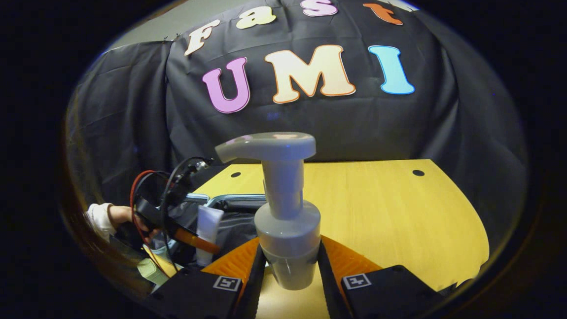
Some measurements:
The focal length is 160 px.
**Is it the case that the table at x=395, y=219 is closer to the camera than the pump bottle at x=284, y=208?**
No

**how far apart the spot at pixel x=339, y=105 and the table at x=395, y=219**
About 21.5 inches apart.

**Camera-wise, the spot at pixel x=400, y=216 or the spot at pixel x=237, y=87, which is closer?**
Looks like the spot at pixel x=400, y=216.

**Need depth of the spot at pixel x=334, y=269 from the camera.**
I'd say 2.9 inches.

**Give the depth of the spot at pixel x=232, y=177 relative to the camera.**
The depth is 31.5 inches.

